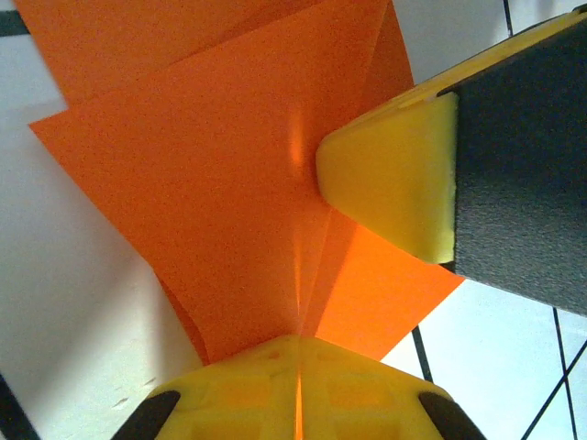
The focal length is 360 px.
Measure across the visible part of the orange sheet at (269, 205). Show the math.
Physical span ~ 6.4 cm
Edges: (204, 52), (307, 295)
Apparent span = sqrt((307 - 204)**2 + (295 - 52)**2) = 264 px
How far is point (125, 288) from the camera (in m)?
0.073
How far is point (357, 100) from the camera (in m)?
0.104
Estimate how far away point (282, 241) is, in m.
0.093
